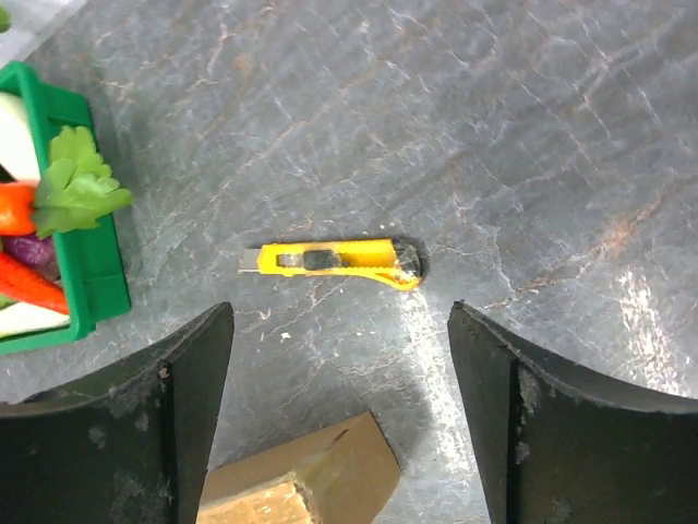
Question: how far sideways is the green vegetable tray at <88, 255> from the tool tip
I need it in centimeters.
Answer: Close to 22.7 centimeters to the left.

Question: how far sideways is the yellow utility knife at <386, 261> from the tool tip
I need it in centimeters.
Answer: Close to 2.9 centimeters to the right.

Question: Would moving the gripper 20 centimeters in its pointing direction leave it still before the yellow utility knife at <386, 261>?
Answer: no

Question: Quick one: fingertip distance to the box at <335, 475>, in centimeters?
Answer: 13.9 centimeters.

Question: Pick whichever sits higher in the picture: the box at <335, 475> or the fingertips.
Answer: The fingertips are higher in the picture.

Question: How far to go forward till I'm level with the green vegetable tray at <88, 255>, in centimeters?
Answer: Around 16.8 centimeters forward.

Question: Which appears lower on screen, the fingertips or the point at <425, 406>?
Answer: The point at <425, 406> is lower in the image.

